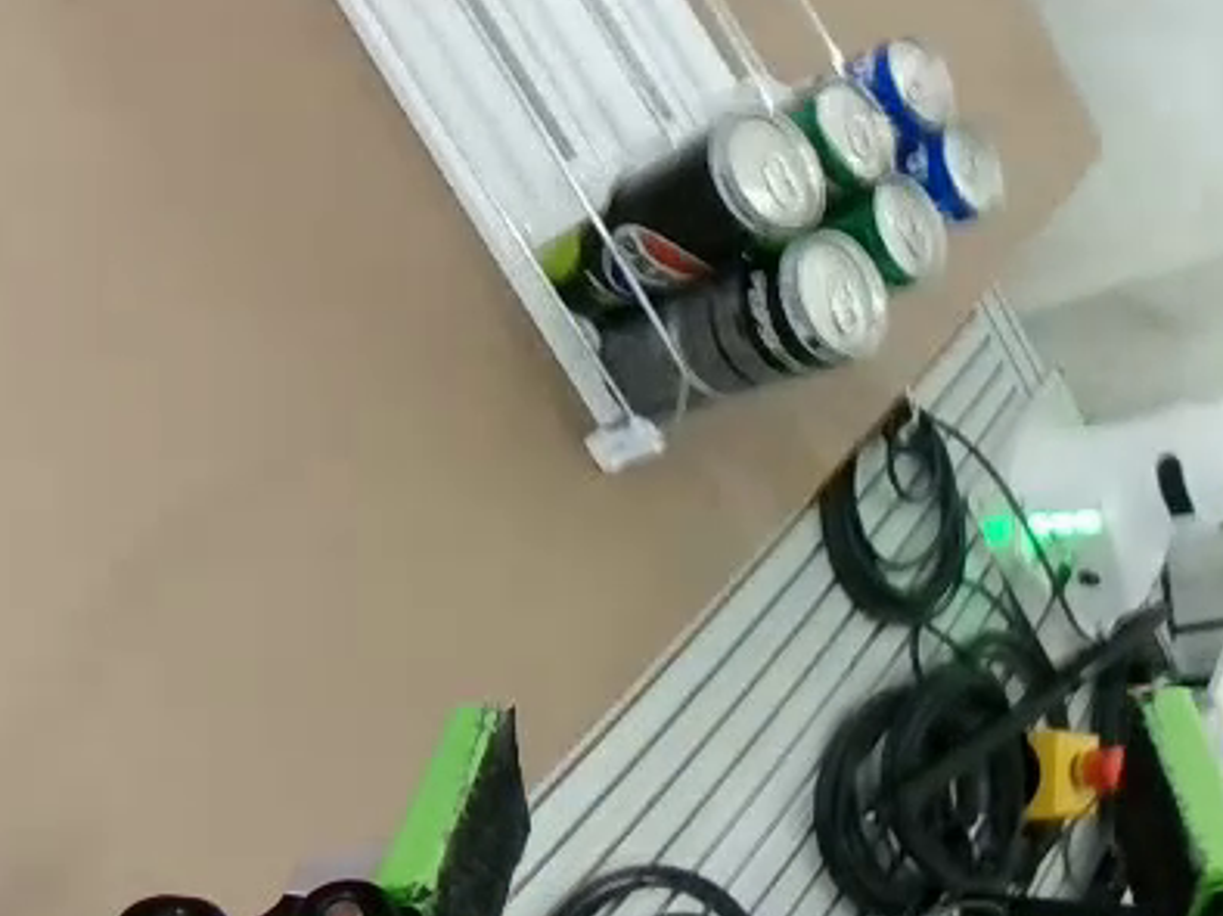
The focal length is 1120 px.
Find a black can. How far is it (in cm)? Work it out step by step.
Location: (740, 187)
Endpoints: (652, 166), (716, 272)
Size in the image = sqrt((716 - 652)**2 + (272 - 166)**2) = 124 px
True size ~ 5.1 cm
Depth = focal length * true size / size in the image = 1120 * 5.1 / 124 = 46.1 cm
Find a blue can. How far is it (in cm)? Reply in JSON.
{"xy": [954, 166], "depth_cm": 54.1}
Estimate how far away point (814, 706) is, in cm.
79.4
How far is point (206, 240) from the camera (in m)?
0.44
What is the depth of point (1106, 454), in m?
0.94
